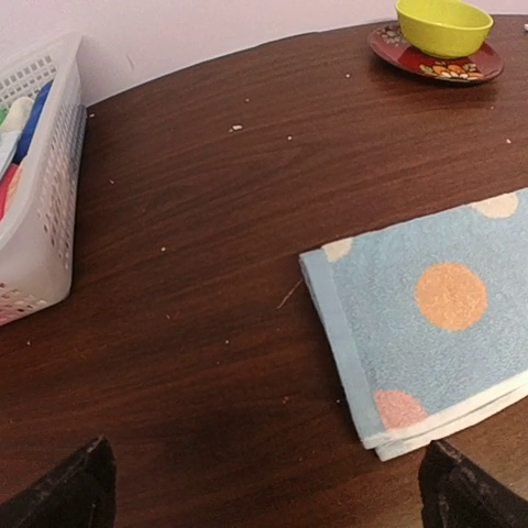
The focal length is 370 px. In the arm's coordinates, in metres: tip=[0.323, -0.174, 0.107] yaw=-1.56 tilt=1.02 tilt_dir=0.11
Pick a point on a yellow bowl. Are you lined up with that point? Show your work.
Yellow bowl: at (446, 28)
Where the gripper would land, going straight down: (295, 479)
Offset right in the image ≈ 0.178 m
Offset up in the image ≈ 0.356 m
Image right, in the arm's axes = (cos(yaw), sin(yaw)) = (cos(-1.56), sin(-1.56)) = (0.011, -1.000)
Image up, in the arm's axes = (-sin(yaw), cos(yaw)) = (1.000, 0.011)
Move = offset right × image right + offset up × image up = 0.178 × (0.011, -1.000) + 0.356 × (1.000, 0.011) = (0.358, -0.174) m
Goal = tip + move = (0.323, -0.174) + (0.358, -0.174) = (0.681, -0.348) m
Distance to move = √(0.358² + (-0.174)²) = 0.398 m
Lined up (within 0.02 m)? 0.398 ≥ 0.02, so no
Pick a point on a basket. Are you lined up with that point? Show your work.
Basket: at (15, 274)
Where the gripper would land, going straight down: (295, 479)
Offset right in the image ≈ -0.160 m
Offset up in the image ≈ 0.099 m
Image right, in the arm's axes = (cos(yaw), sin(yaw)) = (cos(-1.56), sin(-1.56)) = (0.011, -1.000)
Image up, in the arm's axes = (-sin(yaw), cos(yaw)) = (1.000, 0.011)
Move = offset right × image right + offset up × image up = -0.160 × (0.011, -1.000) + 0.099 × (1.000, 0.011) = (0.097, 0.161) m
Goal = tip + move = (0.323, -0.174) + (0.097, 0.161) = (0.420, -0.013) m
Distance to move = √(0.097² + 0.161²) = 0.188 m
Lined up (within 0.02 m)? 0.188 ≥ 0.02, so no
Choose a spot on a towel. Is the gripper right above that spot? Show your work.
Towel: at (455, 310)
Where the gripper would land, going straight down: (295, 479)
Offset right in the image ≈ 0.097 m
Offset up in the image ≈ 0.083 m
Image right, in the arm's axes = (cos(yaw), sin(yaw)) = (cos(-1.56), sin(-1.56)) = (0.011, -1.000)
Image up, in the arm's axes = (-sin(yaw), cos(yaw)) = (1.000, 0.011)
Move = offset right × image right + offset up × image up = 0.097 × (0.011, -1.000) + 0.083 × (1.000, 0.011) = (0.084, -0.096) m
Goal = tip + move = (0.323, -0.174) + (0.084, -0.096) = (0.407, -0.270) m
Distance to move = √(0.084² + (-0.096)²) = 0.128 m
Lined up (within 0.02 m)? 0.128 ≥ 0.02, so no
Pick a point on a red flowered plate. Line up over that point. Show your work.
Red flowered plate: at (482, 66)
Where the gripper would land, going straight down: (295, 479)
Offset right in the image ≈ 0.234 m
Offset up in the image ≈ 0.368 m
Image right, in the arm's axes = (cos(yaw), sin(yaw)) = (cos(-1.56), sin(-1.56)) = (0.011, -1.000)
Image up, in the arm's axes = (-sin(yaw), cos(yaw)) = (1.000, 0.011)
Move = offset right × image right + offset up × image up = 0.234 × (0.011, -1.000) + 0.368 × (1.000, 0.011) = (0.371, -0.230) m
Goal = tip + move = (0.323, -0.174) + (0.371, -0.230) = (0.694, -0.404) m
Distance to move = √(0.371² + (-0.230)²) = 0.437 m
Lined up before the move (within 0.02 m)? 0.437 ≥ 0.02, so no
